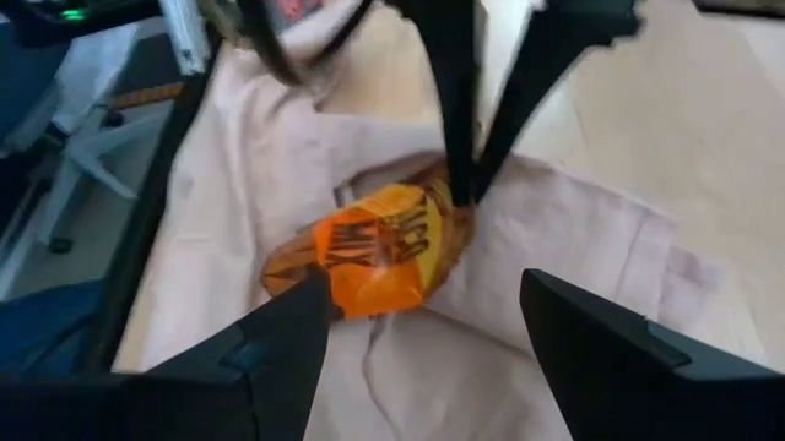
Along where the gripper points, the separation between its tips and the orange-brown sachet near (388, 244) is 6 centimetres.
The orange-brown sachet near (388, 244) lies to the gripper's left.
